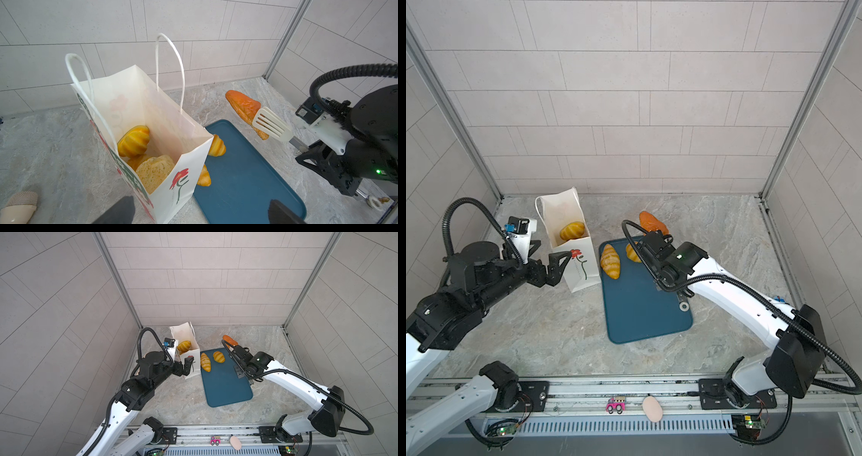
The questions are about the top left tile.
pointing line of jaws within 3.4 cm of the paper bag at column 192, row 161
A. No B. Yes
A

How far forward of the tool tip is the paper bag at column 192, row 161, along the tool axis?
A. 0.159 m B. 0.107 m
B

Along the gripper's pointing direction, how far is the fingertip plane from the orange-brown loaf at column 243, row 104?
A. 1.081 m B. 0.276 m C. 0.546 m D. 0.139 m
B

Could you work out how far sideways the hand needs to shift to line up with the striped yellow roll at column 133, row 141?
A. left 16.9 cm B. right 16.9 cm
A

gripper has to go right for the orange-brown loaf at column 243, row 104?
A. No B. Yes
B

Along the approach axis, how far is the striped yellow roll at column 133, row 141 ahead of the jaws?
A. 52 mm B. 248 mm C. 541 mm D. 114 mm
B

